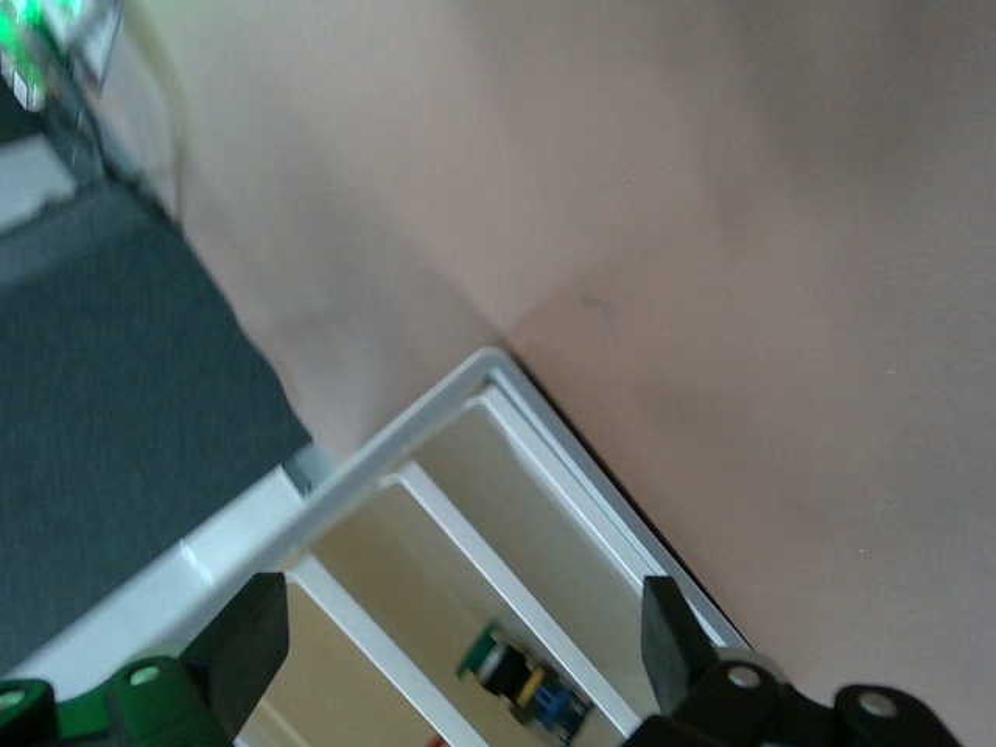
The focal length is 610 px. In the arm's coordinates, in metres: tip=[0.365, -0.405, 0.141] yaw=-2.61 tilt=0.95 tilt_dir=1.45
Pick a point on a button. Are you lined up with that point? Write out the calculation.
Button: pixel (522, 685)
Going straight down, the gripper lands at: (715, 327)
Gap right in the picture ≈ -0.016 m
Gap up in the picture ≈ -0.215 m
Picture right, in the arm's axes = (cos(yaw), sin(yaw)) = (cos(-2.61), sin(-2.61)) = (-0.862, -0.507)
Picture up, in the arm's axes = (-sin(yaw), cos(yaw)) = (0.507, -0.862)
Move = gap right · picture right + gap up · picture up = -0.016 · (-0.862, -0.507) + (-0.215) · (0.507, -0.862) = (-0.095, 0.193) m
New position = tip + move = (0.365, -0.405) + (-0.095, 0.193) = (0.270, -0.212) m
Distance to move = √((-0.095)² + 0.193²) = 0.215 m
Lined up (within 0.02 m)? 0.215 ≥ 0.02, so no
